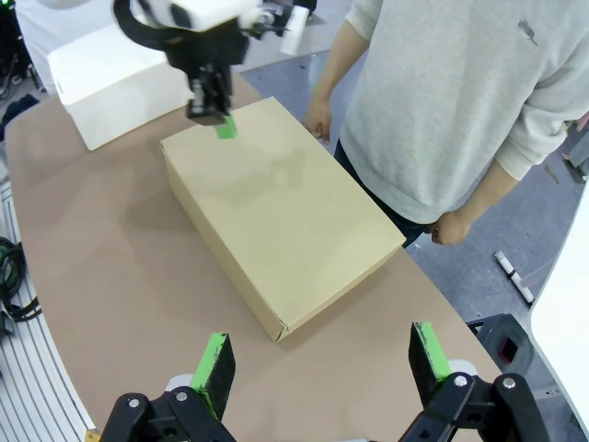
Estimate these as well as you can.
Prompt: Point (393,171) or the box at (277,207): which one is nearer the camera? Reply in plain English.
Response: The box at (277,207) is closer to the camera.

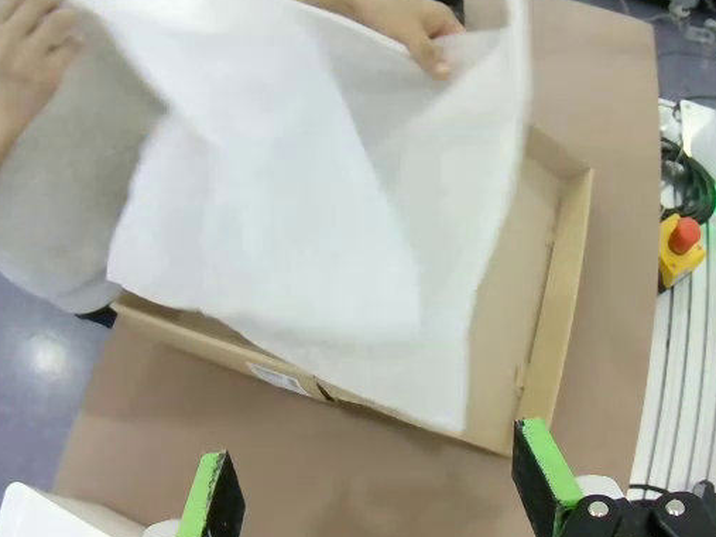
Prompt: Point (605,471) or point (653,290): which one is nearer the camera? Reply in plain English.
Response: Point (605,471) is closer to the camera.

